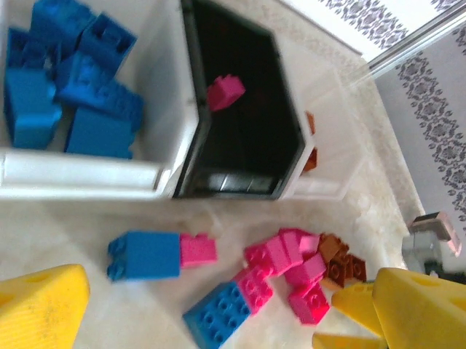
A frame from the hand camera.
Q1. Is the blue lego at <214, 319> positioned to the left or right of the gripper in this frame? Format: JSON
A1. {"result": "left"}

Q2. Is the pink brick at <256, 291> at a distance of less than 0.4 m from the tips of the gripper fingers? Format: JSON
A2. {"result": true}

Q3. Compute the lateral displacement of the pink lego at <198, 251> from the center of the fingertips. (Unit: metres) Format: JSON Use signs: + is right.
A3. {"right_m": -0.024}

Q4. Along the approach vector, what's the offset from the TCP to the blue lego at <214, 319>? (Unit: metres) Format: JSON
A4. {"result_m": 0.076}

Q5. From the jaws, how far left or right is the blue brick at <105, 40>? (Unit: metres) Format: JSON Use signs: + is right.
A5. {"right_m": -0.097}

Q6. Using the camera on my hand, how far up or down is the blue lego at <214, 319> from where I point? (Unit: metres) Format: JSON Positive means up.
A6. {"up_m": -0.118}

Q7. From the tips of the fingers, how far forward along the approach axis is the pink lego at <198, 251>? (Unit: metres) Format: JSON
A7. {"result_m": 0.101}

